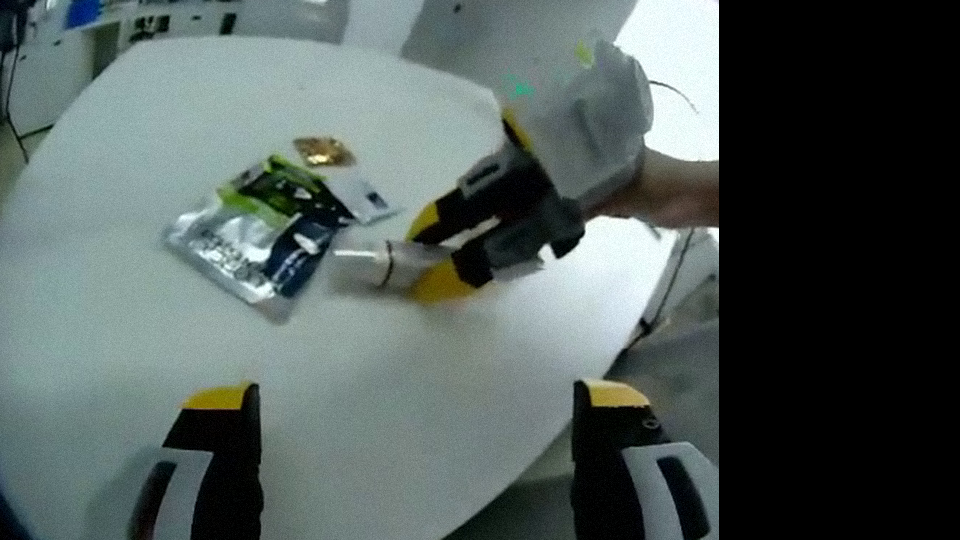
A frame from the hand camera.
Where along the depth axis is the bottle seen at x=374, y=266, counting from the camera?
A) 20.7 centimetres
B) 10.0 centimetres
A)
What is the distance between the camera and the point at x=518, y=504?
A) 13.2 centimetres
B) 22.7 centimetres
A)
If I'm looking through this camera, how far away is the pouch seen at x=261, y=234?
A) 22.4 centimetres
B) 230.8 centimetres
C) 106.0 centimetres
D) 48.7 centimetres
A)
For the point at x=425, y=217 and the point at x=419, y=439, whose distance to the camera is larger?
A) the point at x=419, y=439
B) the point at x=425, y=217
B)
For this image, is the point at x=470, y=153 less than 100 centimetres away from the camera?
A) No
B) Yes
B)
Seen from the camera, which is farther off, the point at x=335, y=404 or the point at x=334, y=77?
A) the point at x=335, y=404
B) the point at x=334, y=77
B)
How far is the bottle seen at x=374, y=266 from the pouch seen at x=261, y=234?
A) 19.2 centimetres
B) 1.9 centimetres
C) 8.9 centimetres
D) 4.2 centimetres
C)
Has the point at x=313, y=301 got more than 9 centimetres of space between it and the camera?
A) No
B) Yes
B)
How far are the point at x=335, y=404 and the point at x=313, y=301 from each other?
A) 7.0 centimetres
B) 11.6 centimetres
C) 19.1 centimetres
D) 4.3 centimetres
A)
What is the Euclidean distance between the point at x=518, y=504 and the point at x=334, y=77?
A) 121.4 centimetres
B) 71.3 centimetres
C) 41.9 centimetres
B)
